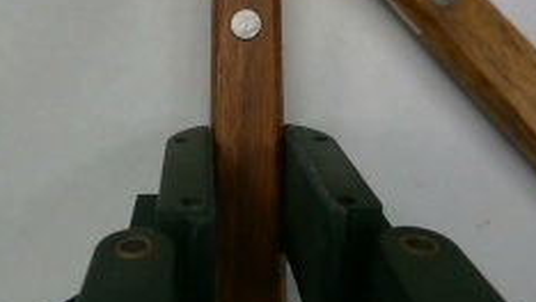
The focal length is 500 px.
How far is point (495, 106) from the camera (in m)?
0.104
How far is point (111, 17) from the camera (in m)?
0.115
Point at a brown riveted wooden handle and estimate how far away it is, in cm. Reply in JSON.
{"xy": [248, 90], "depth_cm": 8.6}
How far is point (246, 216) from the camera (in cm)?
8.6
